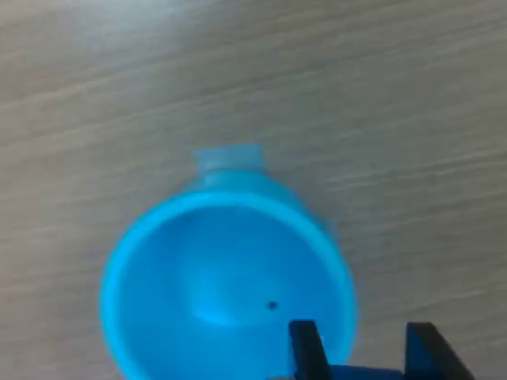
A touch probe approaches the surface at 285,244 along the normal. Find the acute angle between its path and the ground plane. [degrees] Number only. 72
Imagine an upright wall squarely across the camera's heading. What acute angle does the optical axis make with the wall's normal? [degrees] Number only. 75
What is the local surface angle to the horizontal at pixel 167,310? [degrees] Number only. 83
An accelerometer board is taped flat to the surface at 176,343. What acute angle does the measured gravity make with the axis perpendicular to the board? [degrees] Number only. 90
